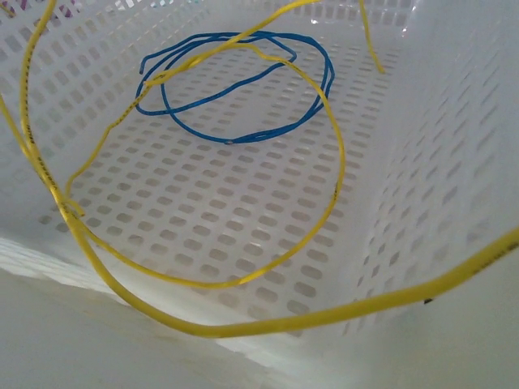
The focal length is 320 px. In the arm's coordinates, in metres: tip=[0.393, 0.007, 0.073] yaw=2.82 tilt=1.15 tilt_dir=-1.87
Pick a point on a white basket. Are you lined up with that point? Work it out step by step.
White basket: at (197, 208)
Where the gripper would land, going straight down: (269, 360)
Offset right in the image ≈ -0.040 m
Offset up in the image ≈ 0.081 m
Image right, in the arm's axes = (cos(yaw), sin(yaw)) = (cos(2.82), sin(2.82)) = (-0.949, 0.316)
Image up, in the arm's axes = (-sin(yaw), cos(yaw)) = (-0.316, -0.949)
Move = offset right · image right + offset up · image up = -0.040 · (-0.949, 0.316) + 0.081 · (-0.316, -0.949) = (0.012, -0.090) m
Target = tip + move = (0.393, 0.007) + (0.012, -0.090) = (0.405, -0.083) m
Length of the move = √(0.012² + (-0.090)²) = 0.091 m
Lined up (within 0.02 m)? 0.091 ≥ 0.02, so no
